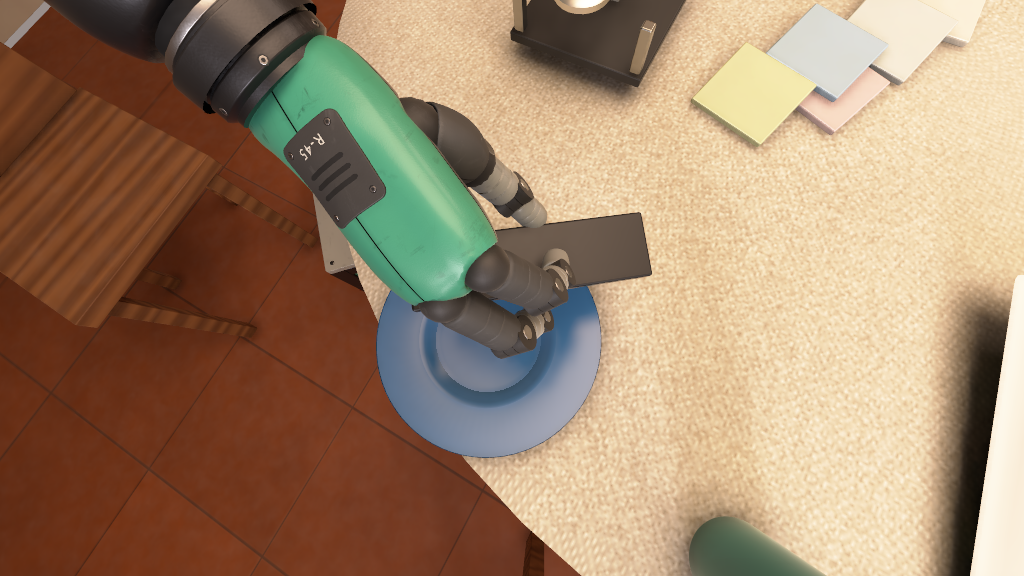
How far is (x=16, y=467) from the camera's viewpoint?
3.831 ft

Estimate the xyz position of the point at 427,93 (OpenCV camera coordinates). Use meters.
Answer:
(-0.103, -0.237, 0.464)

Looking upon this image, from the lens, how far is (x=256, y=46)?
0.140m

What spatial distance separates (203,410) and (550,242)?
54.20 inches

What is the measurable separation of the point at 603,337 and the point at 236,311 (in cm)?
130.8

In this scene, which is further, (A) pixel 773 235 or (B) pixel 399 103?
(A) pixel 773 235

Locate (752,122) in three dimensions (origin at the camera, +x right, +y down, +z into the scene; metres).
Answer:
(0.258, -0.178, 0.409)

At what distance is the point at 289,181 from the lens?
52.76 inches

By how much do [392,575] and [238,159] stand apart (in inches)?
57.17

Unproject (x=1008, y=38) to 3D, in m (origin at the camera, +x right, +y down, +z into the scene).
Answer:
(0.548, -0.275, 0.420)

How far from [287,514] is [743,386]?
123.8cm

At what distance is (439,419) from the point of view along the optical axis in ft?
1.164

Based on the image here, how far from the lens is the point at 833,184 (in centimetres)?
39.5

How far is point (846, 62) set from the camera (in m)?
0.409

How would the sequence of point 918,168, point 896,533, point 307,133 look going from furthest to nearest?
1. point 918,168
2. point 896,533
3. point 307,133

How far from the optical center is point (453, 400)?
0.359m

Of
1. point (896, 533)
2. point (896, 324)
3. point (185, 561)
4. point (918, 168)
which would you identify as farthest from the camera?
point (185, 561)

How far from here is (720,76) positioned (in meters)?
0.423

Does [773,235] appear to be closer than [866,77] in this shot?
Yes

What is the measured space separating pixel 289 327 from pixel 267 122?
1.224 metres

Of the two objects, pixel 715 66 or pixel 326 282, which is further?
pixel 326 282

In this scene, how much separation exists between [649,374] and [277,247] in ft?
4.323

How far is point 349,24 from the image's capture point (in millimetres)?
504
